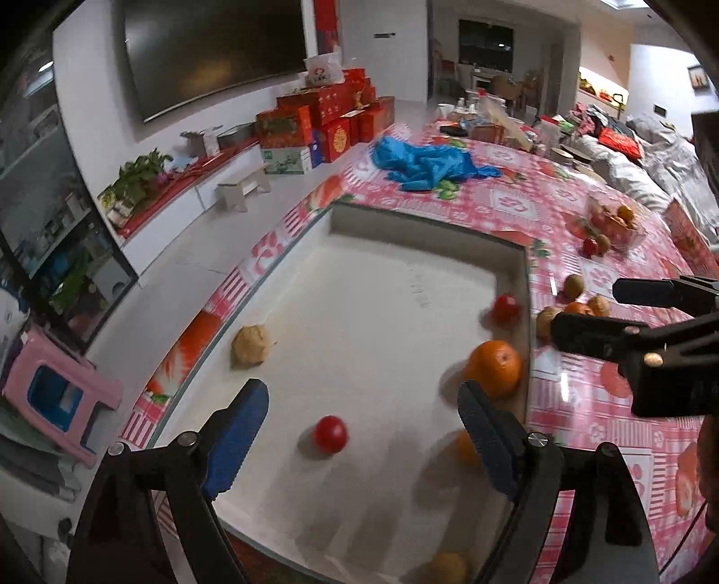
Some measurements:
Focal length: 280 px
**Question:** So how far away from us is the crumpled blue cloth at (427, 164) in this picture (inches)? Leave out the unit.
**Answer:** 14.9

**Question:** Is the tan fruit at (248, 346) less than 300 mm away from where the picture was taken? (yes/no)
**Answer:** Yes

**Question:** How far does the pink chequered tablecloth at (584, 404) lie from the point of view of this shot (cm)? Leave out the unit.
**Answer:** 16.1

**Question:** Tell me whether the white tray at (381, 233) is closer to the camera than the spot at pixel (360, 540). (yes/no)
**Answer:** No

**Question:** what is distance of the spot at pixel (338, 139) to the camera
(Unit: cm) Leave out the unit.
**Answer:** 180.2

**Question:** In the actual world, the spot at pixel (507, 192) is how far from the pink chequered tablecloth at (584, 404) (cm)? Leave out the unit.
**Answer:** 34.6

